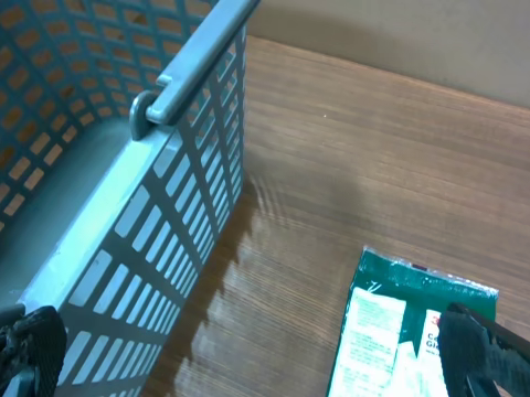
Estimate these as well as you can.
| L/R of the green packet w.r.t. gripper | right |
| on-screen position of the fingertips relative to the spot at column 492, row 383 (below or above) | above |
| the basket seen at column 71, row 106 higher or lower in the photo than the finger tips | higher |
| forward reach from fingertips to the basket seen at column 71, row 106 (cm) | 37.5 |
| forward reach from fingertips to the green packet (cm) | 21.0 |
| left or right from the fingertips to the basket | left |
